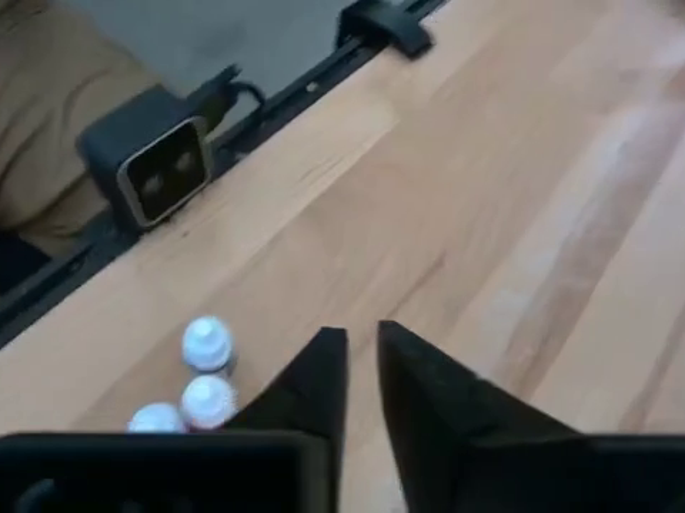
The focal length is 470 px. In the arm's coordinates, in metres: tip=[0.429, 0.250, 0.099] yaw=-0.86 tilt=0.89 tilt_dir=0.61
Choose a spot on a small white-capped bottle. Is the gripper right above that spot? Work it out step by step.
Small white-capped bottle: at (159, 418)
Where the gripper would land: (315, 419)
Gap right in the picture ≈ -0.055 m
Gap up in the picture ≈ -0.008 m
Picture right, in the arm's axes = (cos(yaw), sin(yaw)) = (cos(-0.86), sin(-0.86)) = (0.652, -0.758)
Picture up, in the arm's axes = (-sin(yaw), cos(yaw)) = (0.758, 0.652)
Move = gap right × picture right + gap up × picture up = -0.055 × (0.652, -0.758) + (-0.008) × (0.758, 0.652) = (-0.042, 0.036) m
Goal = tip + move = (0.429, 0.250) + (-0.042, 0.036) = (0.387, 0.286) m
Distance to move = √((-0.042)² + 0.036²) = 0.055 m
Lined up (within 0.02 m)? 0.055 ≥ 0.02, so no
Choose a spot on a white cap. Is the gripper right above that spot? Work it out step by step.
White cap: at (209, 396)
Where the gripper would land: (315, 419)
Gap right in the picture ≈ -0.040 m
Gap up in the picture ≈ -0.002 m
Picture right, in the arm's axes = (cos(yaw), sin(yaw)) = (cos(-0.86), sin(-0.86)) = (0.652, -0.758)
Picture up, in the arm's axes = (-sin(yaw), cos(yaw)) = (0.758, 0.652)
Move = gap right × picture right + gap up × picture up = -0.040 × (0.652, -0.758) + (-0.002) × (0.758, 0.652) = (-0.028, 0.029) m
Goal = tip + move = (0.429, 0.250) + (-0.028, 0.029) = (0.401, 0.279) m
Distance to move = √((-0.028)² + 0.029²) = 0.040 m
Lined up (within 0.02 m)? 0.040 ≥ 0.02, so no
